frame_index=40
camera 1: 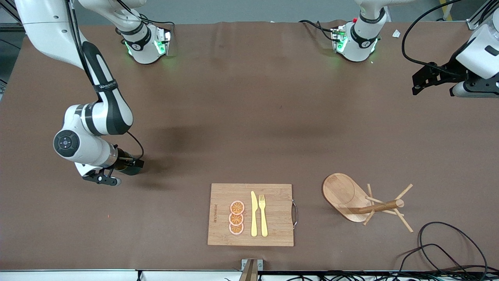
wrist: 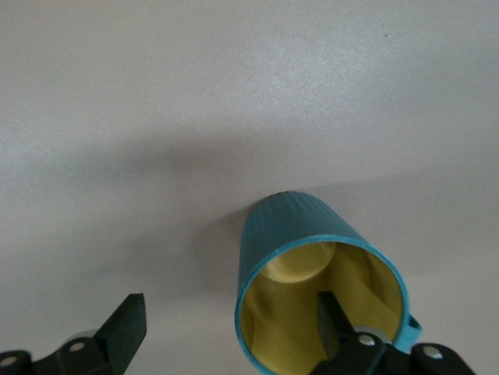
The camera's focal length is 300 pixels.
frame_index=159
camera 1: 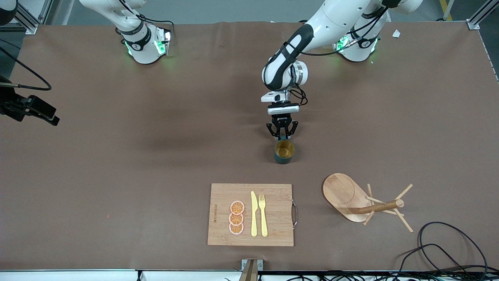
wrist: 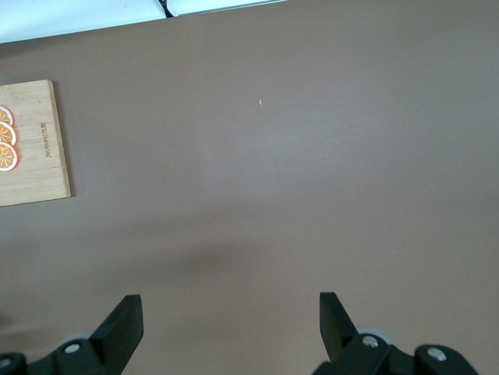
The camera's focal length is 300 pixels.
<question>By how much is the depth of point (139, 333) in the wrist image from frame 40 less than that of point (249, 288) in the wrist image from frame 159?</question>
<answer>48.6 centimeters</answer>
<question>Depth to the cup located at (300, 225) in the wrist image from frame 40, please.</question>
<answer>Around 15.5 centimeters</answer>
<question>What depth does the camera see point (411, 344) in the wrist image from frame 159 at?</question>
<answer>Around 63.2 centimeters</answer>
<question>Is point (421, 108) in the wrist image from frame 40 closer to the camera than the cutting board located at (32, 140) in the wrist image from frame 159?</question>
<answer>Yes</answer>
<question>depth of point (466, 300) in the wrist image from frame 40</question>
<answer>Around 24.1 centimeters</answer>
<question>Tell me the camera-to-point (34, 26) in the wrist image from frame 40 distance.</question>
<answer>Around 18.9 centimeters</answer>
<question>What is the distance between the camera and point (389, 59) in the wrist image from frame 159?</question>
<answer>Around 60.2 centimeters</answer>
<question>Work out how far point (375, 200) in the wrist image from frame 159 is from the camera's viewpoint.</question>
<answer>Around 61.7 centimeters</answer>
